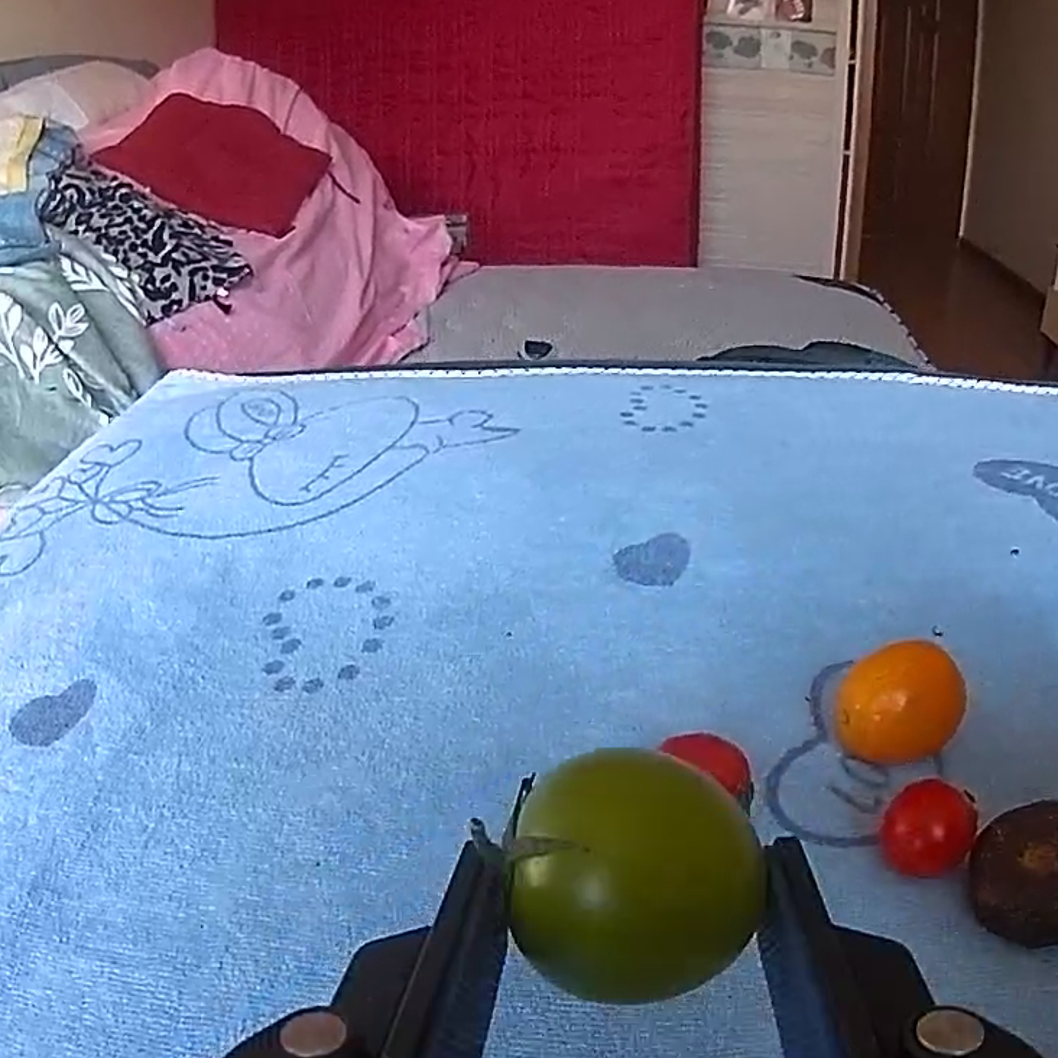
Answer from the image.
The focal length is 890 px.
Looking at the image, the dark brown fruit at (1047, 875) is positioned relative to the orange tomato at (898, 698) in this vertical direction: down.
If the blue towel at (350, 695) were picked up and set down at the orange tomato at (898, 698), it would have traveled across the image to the right.
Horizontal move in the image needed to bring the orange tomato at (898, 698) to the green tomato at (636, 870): left.
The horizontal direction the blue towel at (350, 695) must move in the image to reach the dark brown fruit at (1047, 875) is right.
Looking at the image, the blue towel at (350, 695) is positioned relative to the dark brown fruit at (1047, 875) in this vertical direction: up.
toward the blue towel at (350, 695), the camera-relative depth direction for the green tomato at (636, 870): farther
